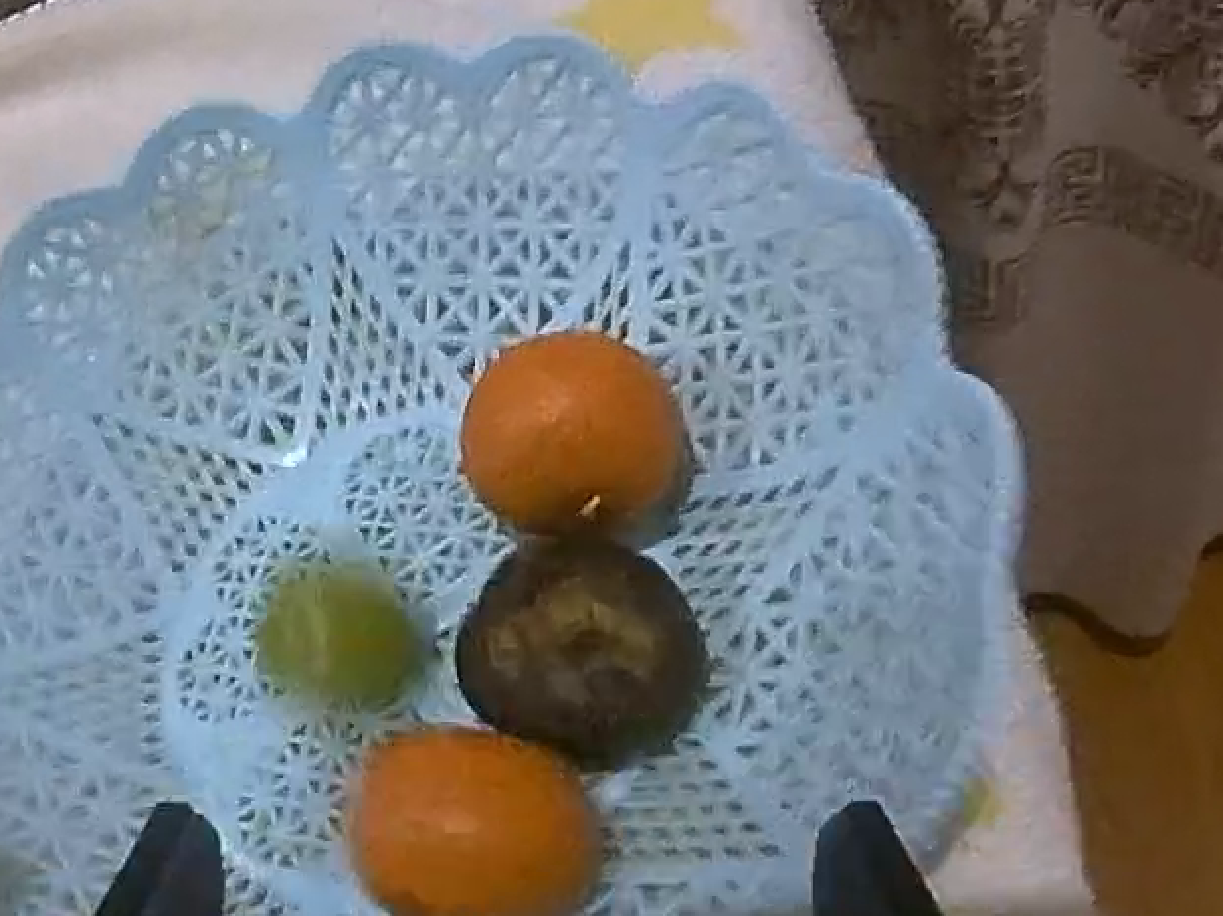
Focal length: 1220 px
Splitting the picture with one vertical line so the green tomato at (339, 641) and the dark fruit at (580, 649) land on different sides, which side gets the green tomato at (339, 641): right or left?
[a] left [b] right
[a] left
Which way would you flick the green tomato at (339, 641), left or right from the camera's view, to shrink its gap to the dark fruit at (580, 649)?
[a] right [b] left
[a] right
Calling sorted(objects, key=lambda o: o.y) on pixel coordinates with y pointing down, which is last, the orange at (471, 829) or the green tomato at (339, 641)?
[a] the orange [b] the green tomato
[a] the orange
